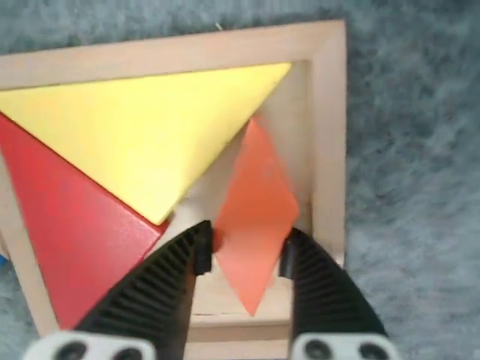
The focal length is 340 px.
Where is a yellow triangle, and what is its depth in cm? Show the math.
Position in the image: (144, 135)
Opposite edges: (144, 77), (158, 223)
Size in pixels = sqrt((158 - 144)**2 + (223 - 77)**2) = 147 px
Actual size ~ 5.5 cm
Distance from the camera = focal length * actual size / size in pixels = 340 * 5.5 / 147 = 12.7 cm
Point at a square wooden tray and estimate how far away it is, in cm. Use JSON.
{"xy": [304, 112], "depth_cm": 12.0}
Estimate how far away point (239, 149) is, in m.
0.127
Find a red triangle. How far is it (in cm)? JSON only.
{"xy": [88, 239], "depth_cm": 14.0}
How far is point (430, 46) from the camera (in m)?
0.106
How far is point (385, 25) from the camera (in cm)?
10.7
